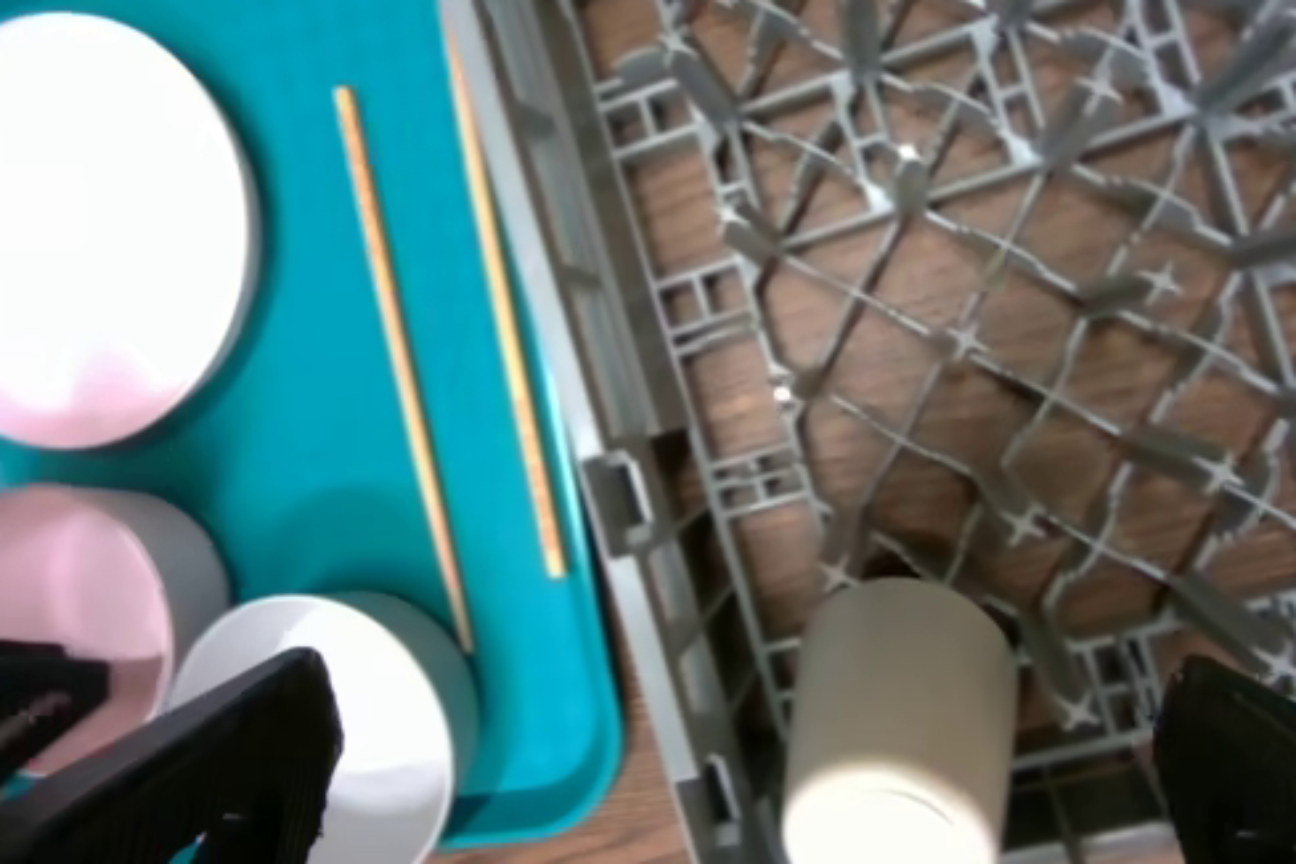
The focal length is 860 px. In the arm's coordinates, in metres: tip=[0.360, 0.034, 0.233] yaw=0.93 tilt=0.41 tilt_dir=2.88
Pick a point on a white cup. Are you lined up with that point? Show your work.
White cup: at (897, 703)
Spot straight below the gripper: (844, 447)
Offset right in the image ≈ 0.020 m
Offset up in the image ≈ -0.059 m
Image right, in the arm's axes = (cos(yaw), sin(yaw)) = (cos(0.93), sin(0.93)) = (0.598, 0.802)
Image up, in the arm's axes = (-sin(yaw), cos(yaw)) = (-0.802, 0.598)
Move = offset right · image right + offset up · image up = 0.020 · (0.598, 0.802) + (-0.059) · (-0.802, 0.598) = (0.059, -0.019) m
Goal = tip + move = (0.360, 0.034) + (0.059, -0.019) = (0.419, 0.015) m
Length of the move = √(0.059² + (-0.019)²) = 0.062 m
Lined up (within 0.02 m)? 0.062 ≥ 0.02, so no
